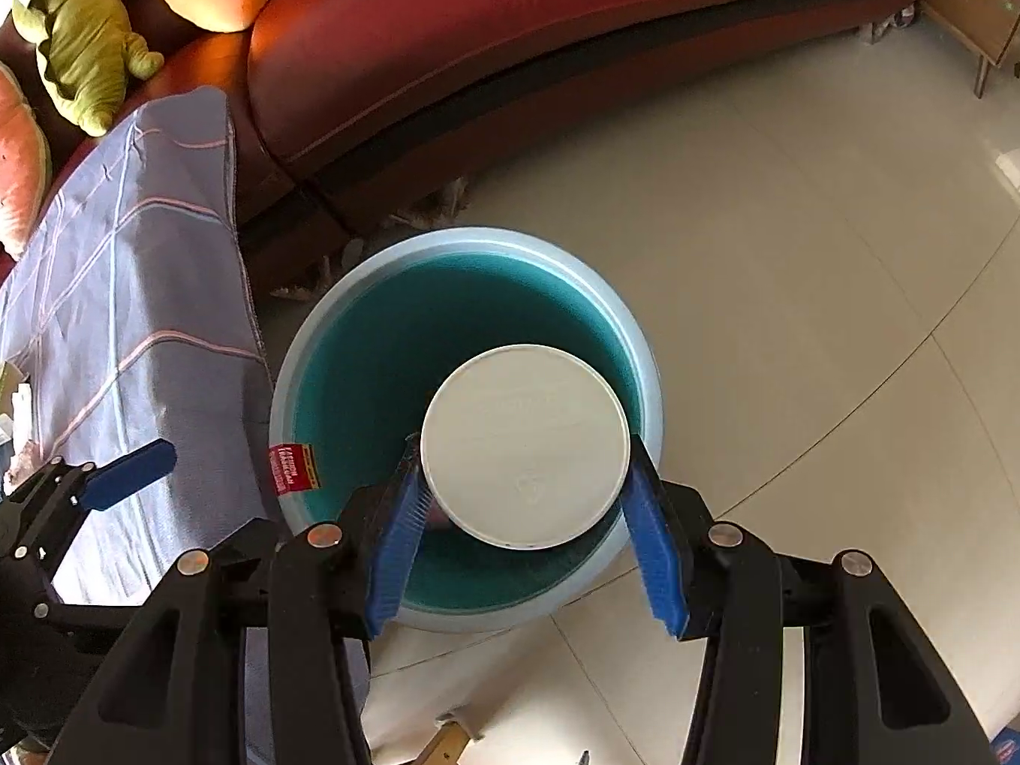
**Question:** In a left-right mirrored copy of this photo, which side shows the bin @ [286, 390], left or right?
**Answer:** Right

**Question:** Should the operator aim the camera further left or right to push the bin @ [286, 390] out of the frame sooner?
**Answer:** Right

